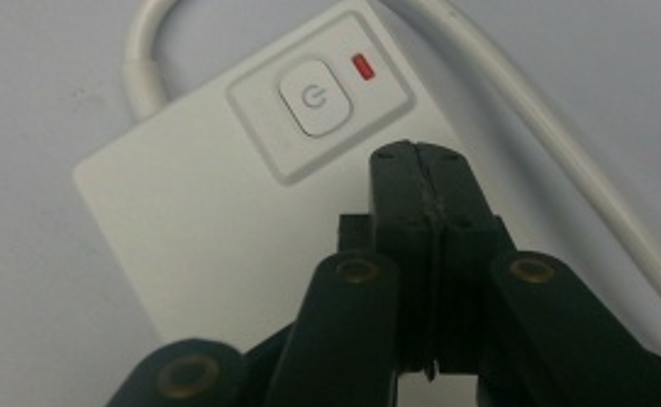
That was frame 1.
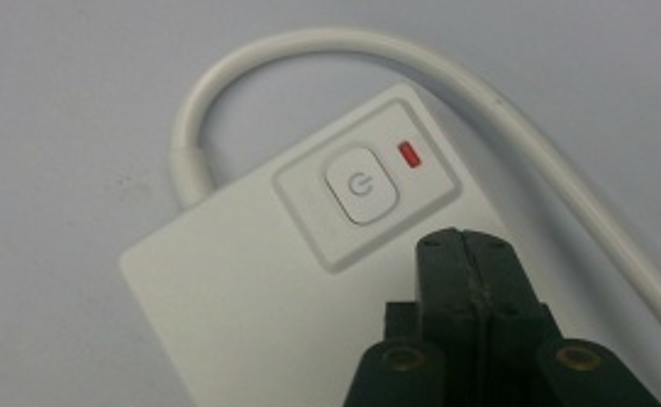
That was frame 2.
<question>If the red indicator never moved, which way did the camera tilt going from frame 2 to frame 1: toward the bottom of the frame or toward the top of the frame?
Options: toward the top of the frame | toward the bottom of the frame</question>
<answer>toward the bottom of the frame</answer>
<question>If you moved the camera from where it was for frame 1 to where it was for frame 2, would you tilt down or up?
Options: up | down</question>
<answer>up</answer>
